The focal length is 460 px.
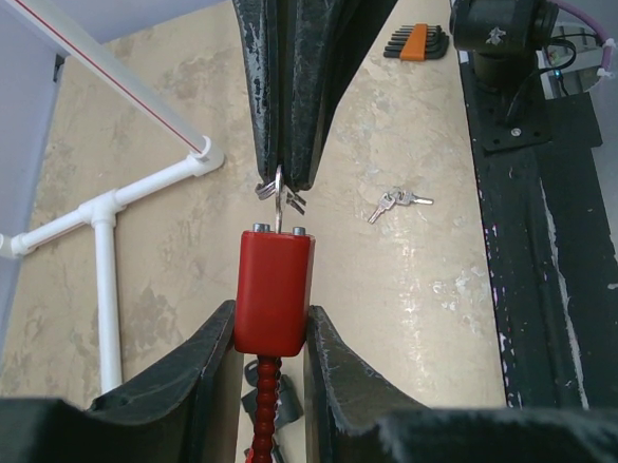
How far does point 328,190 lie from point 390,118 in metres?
0.119

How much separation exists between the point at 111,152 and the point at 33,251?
206 mm

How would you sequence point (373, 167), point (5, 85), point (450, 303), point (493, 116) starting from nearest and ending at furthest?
point (450, 303), point (493, 116), point (373, 167), point (5, 85)

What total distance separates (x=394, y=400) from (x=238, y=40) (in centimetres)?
73.2

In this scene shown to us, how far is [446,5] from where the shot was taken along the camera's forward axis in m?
0.596

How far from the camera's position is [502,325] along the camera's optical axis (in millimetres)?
447

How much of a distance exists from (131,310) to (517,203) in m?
0.502

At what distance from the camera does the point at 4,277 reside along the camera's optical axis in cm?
72.3

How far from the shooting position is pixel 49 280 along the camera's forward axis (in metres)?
0.691

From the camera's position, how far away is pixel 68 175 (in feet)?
2.483

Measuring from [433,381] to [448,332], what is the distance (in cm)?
5.1

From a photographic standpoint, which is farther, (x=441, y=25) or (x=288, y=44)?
(x=441, y=25)

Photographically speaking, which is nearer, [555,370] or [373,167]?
[555,370]

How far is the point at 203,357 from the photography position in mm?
95

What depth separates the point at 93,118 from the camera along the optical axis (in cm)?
78.1

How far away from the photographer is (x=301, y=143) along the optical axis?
0.116 metres

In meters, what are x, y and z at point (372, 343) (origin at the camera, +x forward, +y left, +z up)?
(0.488, -0.068, -0.121)

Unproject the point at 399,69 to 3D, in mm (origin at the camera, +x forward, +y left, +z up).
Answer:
(592, -117, 210)

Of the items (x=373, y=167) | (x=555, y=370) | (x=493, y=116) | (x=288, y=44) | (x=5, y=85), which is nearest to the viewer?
(x=288, y=44)

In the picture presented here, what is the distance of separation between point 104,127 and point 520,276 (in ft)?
2.223

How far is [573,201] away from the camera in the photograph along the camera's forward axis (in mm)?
457

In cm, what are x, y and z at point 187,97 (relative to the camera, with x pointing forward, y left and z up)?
(71.3, 19.2, 21.1)

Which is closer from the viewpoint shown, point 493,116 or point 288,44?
point 288,44
